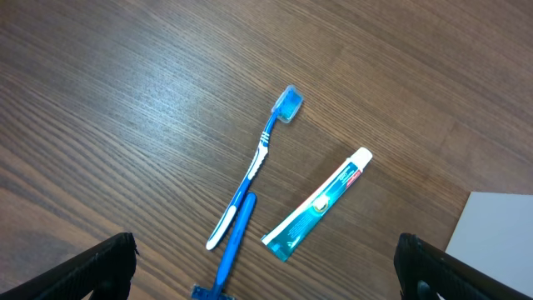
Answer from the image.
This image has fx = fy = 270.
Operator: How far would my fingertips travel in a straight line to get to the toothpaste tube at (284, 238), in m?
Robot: 0.187 m
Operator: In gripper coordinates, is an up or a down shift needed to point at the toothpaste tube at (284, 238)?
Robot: down
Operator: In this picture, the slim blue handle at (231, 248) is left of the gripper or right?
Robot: left
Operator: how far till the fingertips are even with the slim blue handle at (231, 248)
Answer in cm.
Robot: 12.1 cm
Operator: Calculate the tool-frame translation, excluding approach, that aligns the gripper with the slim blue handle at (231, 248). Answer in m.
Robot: left by 0.033 m and down by 0.127 m
